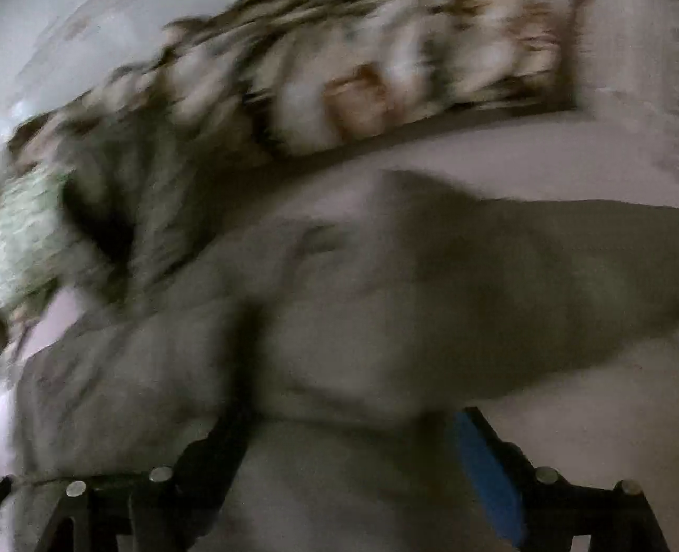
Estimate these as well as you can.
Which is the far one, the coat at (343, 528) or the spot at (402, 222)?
The spot at (402, 222) lies farther out.
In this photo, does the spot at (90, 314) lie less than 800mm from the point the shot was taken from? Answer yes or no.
yes
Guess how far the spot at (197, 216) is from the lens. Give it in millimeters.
Around 343mm.
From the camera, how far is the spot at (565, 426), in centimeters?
15.0cm from the camera.
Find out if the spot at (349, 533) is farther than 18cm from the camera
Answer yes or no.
no
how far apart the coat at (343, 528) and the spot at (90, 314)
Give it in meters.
It's about 0.395m.
